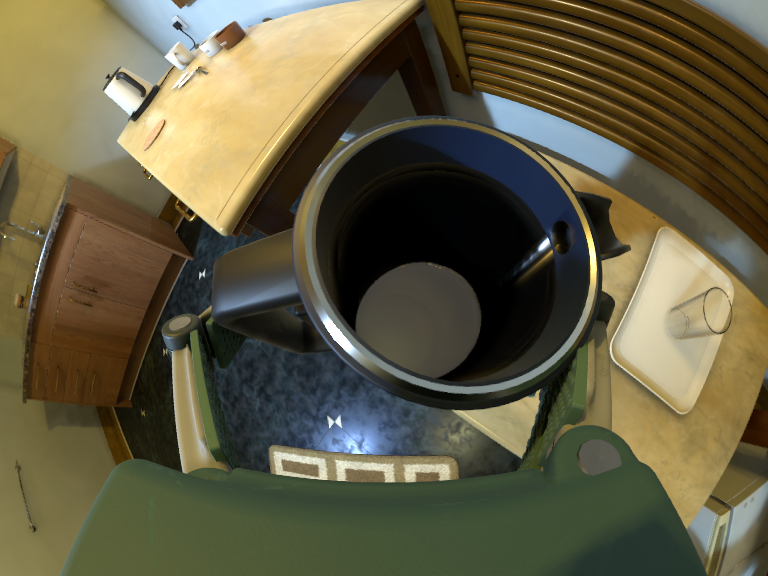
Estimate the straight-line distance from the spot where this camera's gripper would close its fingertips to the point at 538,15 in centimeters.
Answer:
44.8

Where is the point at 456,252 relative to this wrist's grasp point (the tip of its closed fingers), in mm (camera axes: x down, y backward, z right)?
(-26, -14, 48)

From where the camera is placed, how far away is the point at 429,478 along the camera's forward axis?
2.801 ft

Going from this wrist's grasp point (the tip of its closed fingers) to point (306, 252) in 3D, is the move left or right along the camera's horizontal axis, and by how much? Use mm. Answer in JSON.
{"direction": "left", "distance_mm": 21}

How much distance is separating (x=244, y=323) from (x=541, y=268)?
129 millimetres

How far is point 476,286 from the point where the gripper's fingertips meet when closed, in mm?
67

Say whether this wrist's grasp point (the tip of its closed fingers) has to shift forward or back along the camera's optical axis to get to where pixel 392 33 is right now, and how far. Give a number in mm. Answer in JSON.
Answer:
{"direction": "forward", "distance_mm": 170}

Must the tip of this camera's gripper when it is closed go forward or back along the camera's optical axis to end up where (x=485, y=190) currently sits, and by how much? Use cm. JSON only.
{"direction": "back", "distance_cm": 4.9}

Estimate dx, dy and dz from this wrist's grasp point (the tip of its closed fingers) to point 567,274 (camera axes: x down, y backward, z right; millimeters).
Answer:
(-8, 81, 67)

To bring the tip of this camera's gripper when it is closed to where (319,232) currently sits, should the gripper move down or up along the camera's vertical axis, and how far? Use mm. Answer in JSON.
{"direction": "up", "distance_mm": 20}

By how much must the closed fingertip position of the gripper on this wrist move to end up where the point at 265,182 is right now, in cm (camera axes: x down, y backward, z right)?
(-13.3, -16.0, -14.6)

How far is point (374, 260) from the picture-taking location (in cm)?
19.5

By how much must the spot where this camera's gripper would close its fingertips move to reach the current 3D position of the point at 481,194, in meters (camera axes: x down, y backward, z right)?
(-0.047, 0.046, 0.046)

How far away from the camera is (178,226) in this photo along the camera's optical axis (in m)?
1.77

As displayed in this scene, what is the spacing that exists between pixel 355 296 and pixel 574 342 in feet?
0.49

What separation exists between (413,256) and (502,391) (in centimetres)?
15.4

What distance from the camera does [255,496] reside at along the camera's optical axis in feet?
0.12

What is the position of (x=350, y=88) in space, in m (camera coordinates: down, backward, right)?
(-0.285, -0.363, -0.048)

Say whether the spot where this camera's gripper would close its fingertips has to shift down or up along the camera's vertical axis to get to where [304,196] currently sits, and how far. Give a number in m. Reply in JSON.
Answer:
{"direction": "up", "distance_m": 0.031}

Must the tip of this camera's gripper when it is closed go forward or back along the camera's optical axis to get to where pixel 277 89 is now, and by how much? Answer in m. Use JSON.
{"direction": "forward", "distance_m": 0.186}
